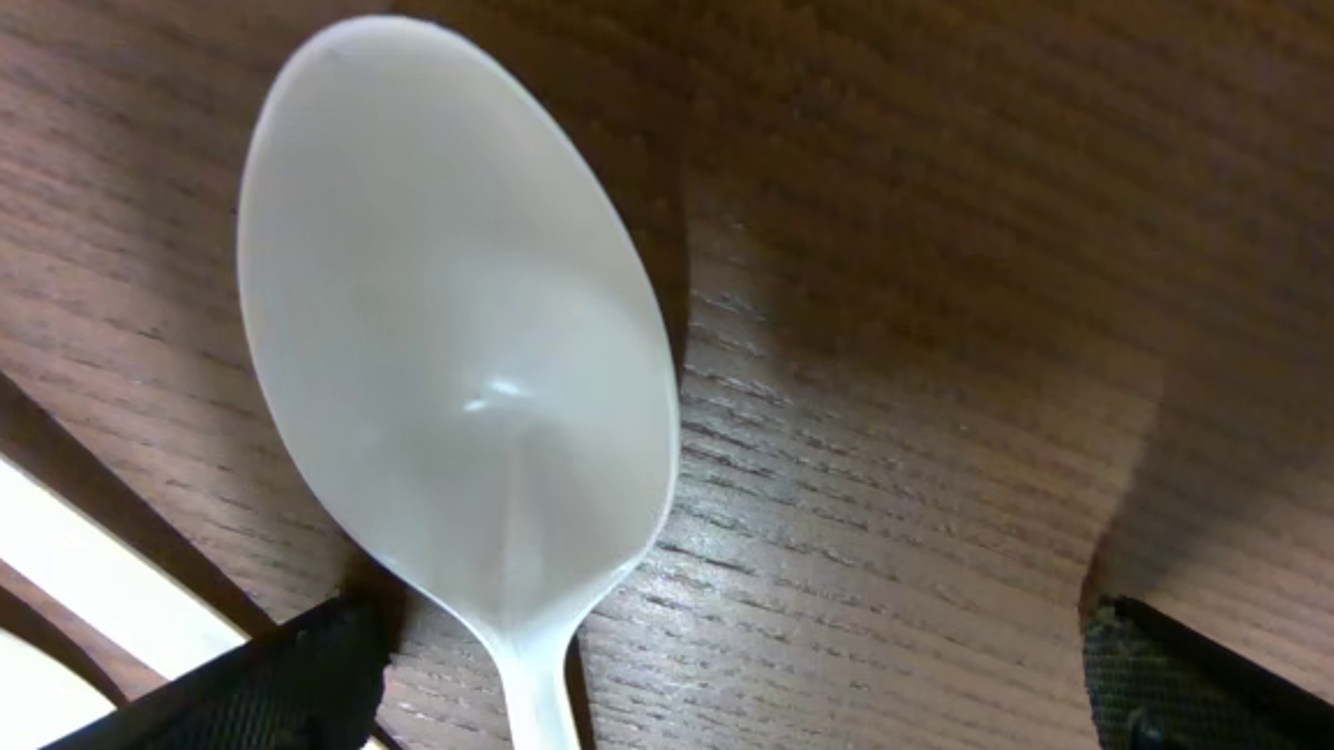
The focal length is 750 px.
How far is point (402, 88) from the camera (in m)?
0.06
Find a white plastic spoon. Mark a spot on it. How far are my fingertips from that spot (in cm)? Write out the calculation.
Where the fingertips would meet: pixel (717, 639), depth ≈ 9.5 cm
White plastic spoon: pixel (460, 347), depth ≈ 7.4 cm
Ahead = object depth − fingertip depth = 7.4 − 9.5 = -2.1 cm
Right of the fingertips ≈ -2.5 cm
Down from the fingertips ≈ -3.6 cm
Straight-line distance = √(ahead² + right² + down²) = √((-2.1)² + (-2.5)² + (-3.6)²) = 4.9 cm
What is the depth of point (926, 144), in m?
0.07
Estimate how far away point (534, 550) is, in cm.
8.5
